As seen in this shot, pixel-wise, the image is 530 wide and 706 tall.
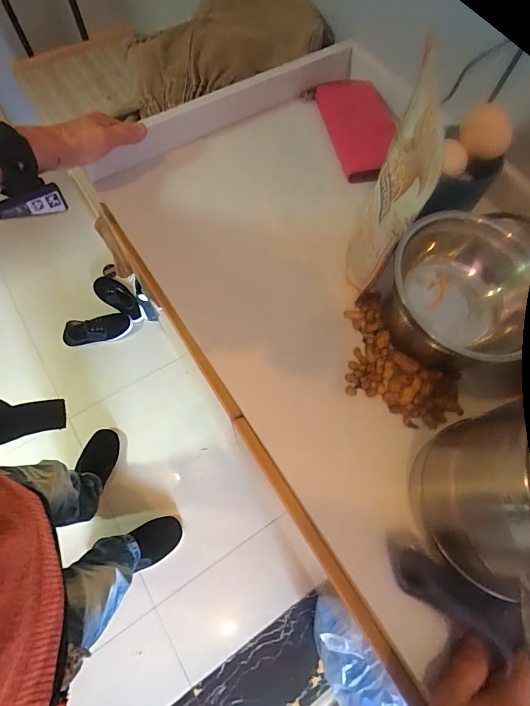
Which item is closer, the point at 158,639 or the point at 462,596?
the point at 462,596

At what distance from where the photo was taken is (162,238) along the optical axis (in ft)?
1.59

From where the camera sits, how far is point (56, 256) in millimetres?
1435

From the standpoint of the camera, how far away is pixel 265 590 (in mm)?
1006

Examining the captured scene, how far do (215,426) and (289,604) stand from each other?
53.6 cm

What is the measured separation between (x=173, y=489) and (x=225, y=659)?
44.9 cm

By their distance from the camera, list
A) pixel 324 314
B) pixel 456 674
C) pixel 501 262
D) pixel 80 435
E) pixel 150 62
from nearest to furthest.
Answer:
1. pixel 456 674
2. pixel 501 262
3. pixel 324 314
4. pixel 150 62
5. pixel 80 435

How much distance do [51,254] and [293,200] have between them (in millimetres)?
1316

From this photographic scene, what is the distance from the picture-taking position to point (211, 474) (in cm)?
112.8

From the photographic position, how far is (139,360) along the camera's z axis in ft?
4.21

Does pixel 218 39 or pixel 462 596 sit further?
pixel 218 39

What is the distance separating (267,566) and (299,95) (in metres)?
1.10

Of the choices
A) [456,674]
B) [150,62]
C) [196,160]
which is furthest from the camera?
[150,62]

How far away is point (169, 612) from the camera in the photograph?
0.97m

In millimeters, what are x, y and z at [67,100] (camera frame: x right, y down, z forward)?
(-612, -784, 1125)

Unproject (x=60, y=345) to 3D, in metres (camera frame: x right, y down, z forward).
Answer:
(-0.878, -0.032, 1.557)

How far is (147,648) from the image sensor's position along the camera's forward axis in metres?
0.94

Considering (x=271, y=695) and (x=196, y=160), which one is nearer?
(x=196, y=160)

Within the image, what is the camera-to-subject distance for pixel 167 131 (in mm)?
462

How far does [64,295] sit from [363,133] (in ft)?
4.39

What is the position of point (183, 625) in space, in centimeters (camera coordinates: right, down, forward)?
(-21.5, 72.4, 96.2)

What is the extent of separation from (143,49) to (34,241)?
99.9cm

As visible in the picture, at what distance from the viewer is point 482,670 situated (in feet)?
0.84
